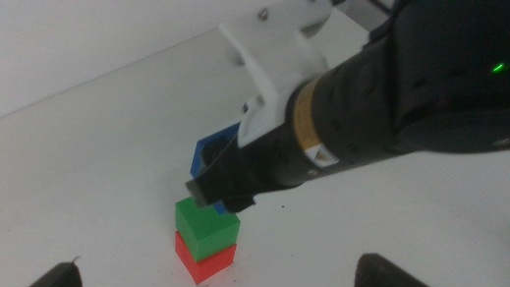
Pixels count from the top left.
**How far forward of the tool tip is the green cube near (207, 229), along the tool axis (cm)?**
28 cm

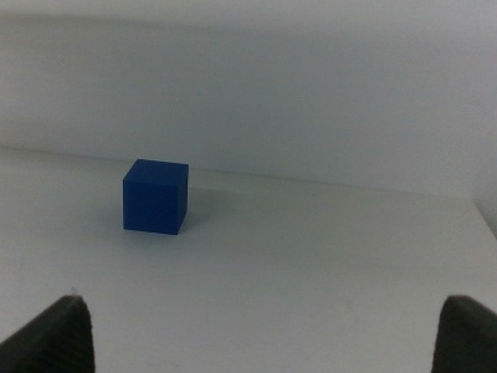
**How far forward of the tool tip is the blue cube near (155, 178), along the tool axis (cm)?**
38 cm

